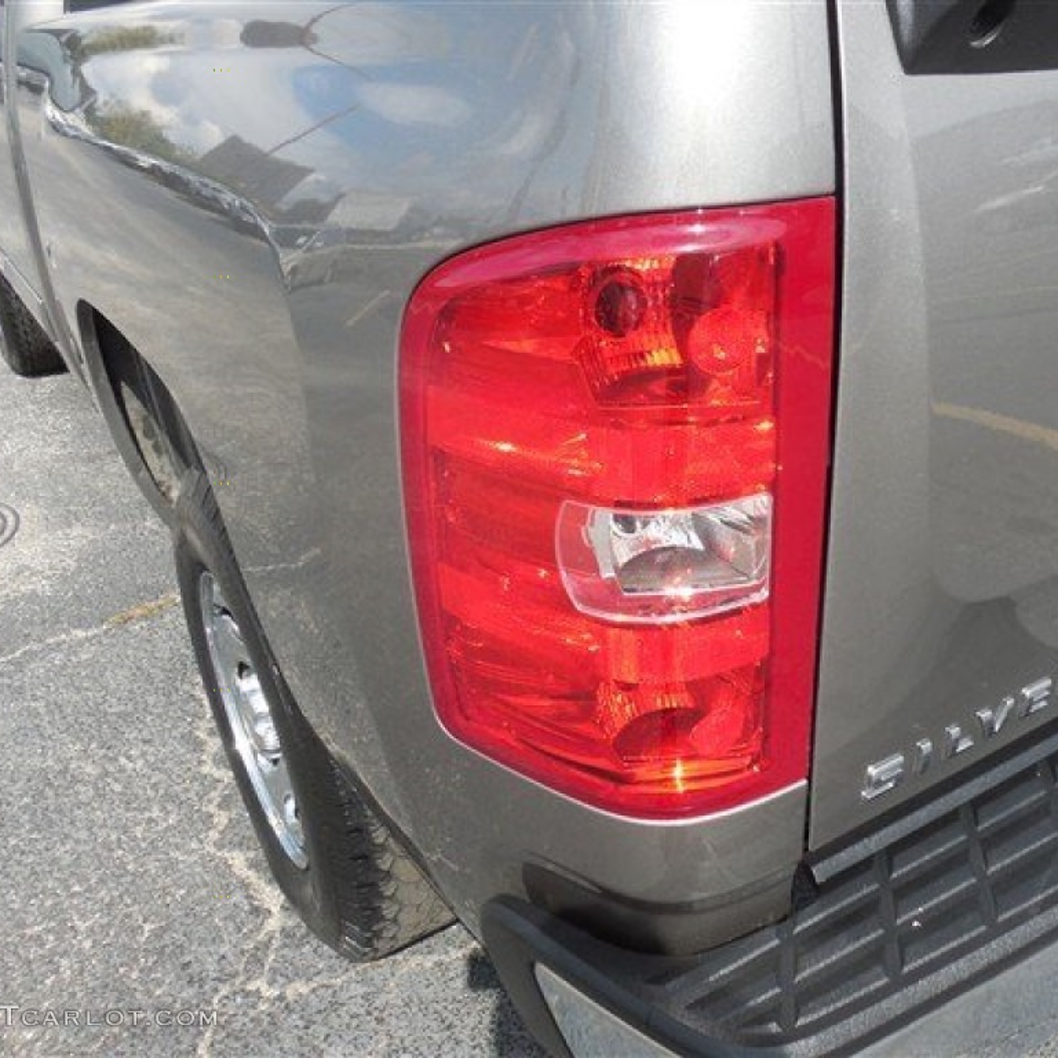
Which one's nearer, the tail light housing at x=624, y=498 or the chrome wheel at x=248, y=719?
The tail light housing is nearer.
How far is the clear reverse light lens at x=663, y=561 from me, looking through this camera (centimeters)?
Its depth is about 146.5cm.
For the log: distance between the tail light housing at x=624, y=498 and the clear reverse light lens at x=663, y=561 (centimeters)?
I'd say 6.4cm.
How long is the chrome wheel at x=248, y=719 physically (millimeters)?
around 409mm
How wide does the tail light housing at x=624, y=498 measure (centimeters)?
Around 34.4cm across.
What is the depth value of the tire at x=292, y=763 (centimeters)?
It's about 197.5cm away.
